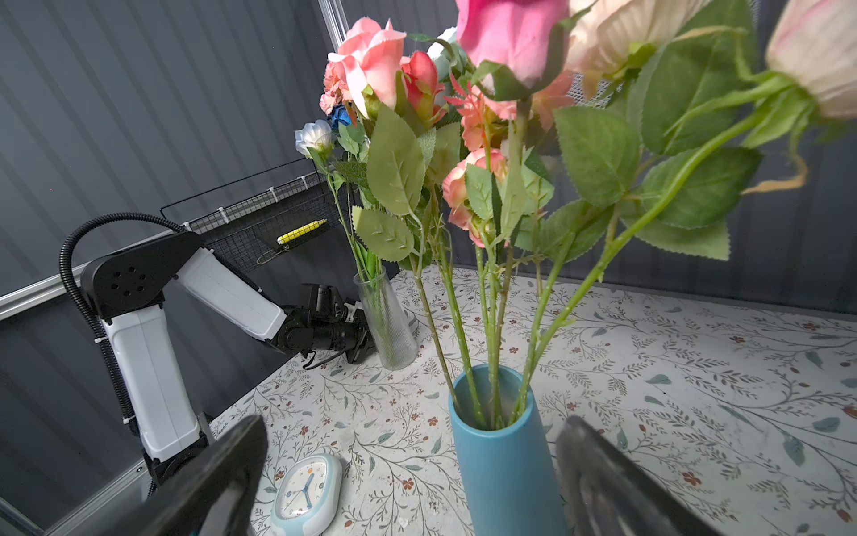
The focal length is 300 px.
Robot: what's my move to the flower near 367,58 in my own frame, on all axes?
27 mm to the left / 110 mm up / 169 mm forward

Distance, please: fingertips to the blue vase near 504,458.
176 mm

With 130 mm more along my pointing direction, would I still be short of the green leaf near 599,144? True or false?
false

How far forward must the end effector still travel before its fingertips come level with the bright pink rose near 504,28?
92 mm

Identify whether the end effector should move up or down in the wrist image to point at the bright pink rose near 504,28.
up

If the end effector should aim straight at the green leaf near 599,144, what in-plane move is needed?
87 mm to the right / 71 mm up

